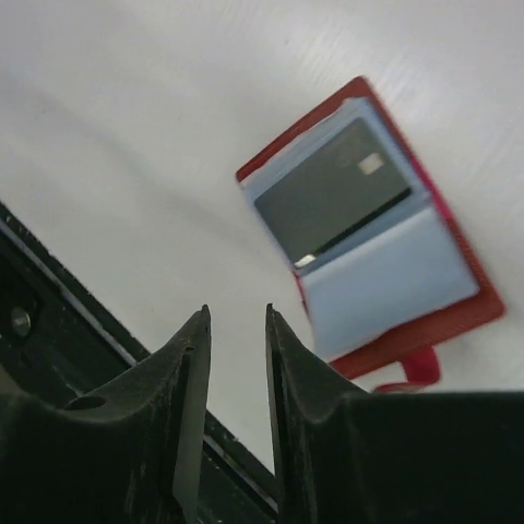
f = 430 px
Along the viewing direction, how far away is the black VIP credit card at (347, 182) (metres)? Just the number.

0.252

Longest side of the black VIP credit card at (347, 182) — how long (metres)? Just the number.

0.084

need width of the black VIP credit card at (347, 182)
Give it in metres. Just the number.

0.053

